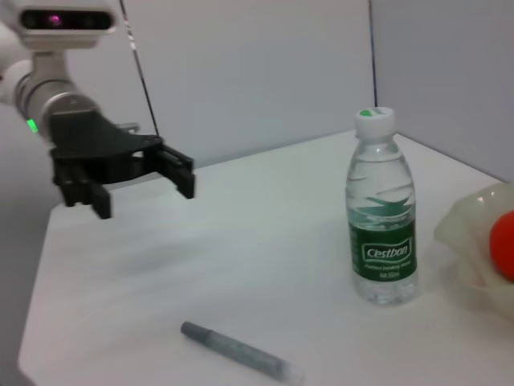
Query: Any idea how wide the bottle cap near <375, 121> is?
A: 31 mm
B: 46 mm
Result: A
